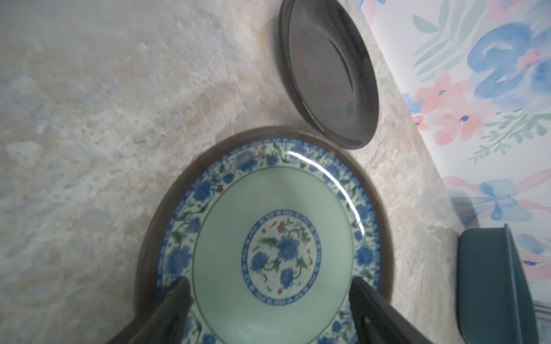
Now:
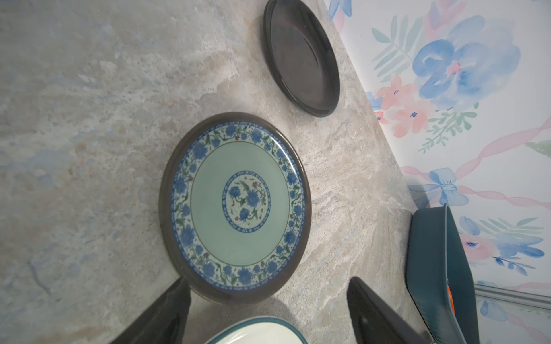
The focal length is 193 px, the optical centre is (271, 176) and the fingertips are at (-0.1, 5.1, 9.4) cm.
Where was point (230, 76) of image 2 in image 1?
[235, 117]
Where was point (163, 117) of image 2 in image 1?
[130, 211]
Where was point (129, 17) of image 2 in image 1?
[65, 56]
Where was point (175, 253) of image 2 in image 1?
out of view
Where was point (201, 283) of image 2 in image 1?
out of view
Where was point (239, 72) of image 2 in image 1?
[247, 107]
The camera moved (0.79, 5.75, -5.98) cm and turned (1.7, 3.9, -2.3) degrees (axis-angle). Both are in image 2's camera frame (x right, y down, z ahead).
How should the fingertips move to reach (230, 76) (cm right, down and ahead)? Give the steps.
Match in image 1: (235, 117)
Lens distortion: small, but non-square pixels can throw off triangulation
Depth by eye ≈ 19.1 cm
Right of the camera ≈ -4.0 cm
Down from the camera ≈ -9.2 cm
Offset = (right, down, depth) − fingertips = (-4.0, -9.2, 19.1) − (-0.1, 5.1, 9.4) = (-3.9, -14.3, 9.7) cm
Between the fingers? no
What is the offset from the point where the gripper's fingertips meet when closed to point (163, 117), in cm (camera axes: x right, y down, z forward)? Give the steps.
Match in image 1: (130, 211)
Lens distortion: small
Corrected for the turn = (130, 211) rotated by (-1.7, -3.9, 2.3) degrees = (106, 213)
Shift in y = 213 − 117 = 96 px
Pixels from centre = 213 − 176 = 37 px
Depth = (focal length × move down − pixels from centre × move ahead) ÷ shift = (193 × 5.75 − 37 × (-5.98)) ÷ 96 = (1109.75 − (-221.26)) ÷ 96 = 1331.01 ÷ 96 = 13.9 cm
Right of the camera ≈ -7.8 cm
Down from the camera ≈ -4.0 cm
Offset = (right, down, depth) − fingertips = (-7.8, -4.0, 13.9) − (-0.1, 5.1, 9.4) = (-7.7, -9.1, 4.5) cm
Between the fingers? no
